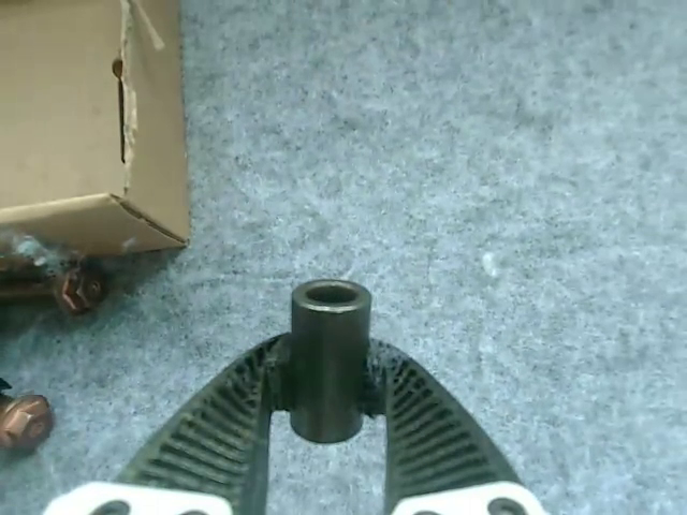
Of the pair the dark sleeve near (330, 321) and point (90, 351), the one farther out is point (90, 351).
Out of point (337, 369) and point (501, 224), closest to the camera is point (337, 369).
Measured from the camera, point (42, 181) is 209 mm away.
Going straight from point (337, 369) to the dark sleeve near (330, 321) covers 12 mm.
In this image, the depth of point (122, 415) is roughly 184 mm.
The distance from the camera to point (337, 116) is 203 mm.
